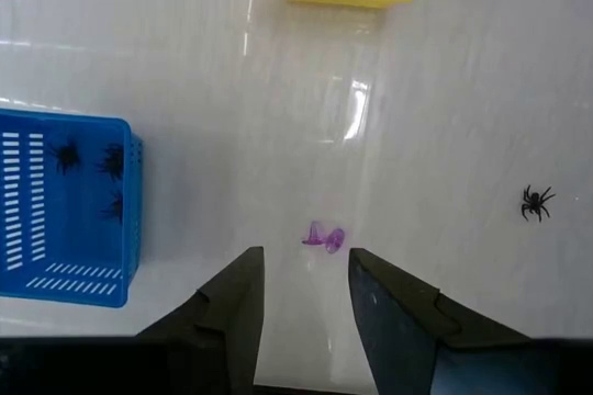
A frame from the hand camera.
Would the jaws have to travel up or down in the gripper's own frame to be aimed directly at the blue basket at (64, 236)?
down
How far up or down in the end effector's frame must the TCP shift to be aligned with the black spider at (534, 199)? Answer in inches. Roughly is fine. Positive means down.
2
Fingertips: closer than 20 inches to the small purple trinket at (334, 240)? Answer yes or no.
yes
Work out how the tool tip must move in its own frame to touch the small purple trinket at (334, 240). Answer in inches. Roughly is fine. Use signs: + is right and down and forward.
[2, 4, 8]
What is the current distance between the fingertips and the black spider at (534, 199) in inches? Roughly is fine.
12
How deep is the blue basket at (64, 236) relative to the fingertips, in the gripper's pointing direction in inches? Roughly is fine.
8
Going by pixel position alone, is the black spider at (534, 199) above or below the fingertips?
above
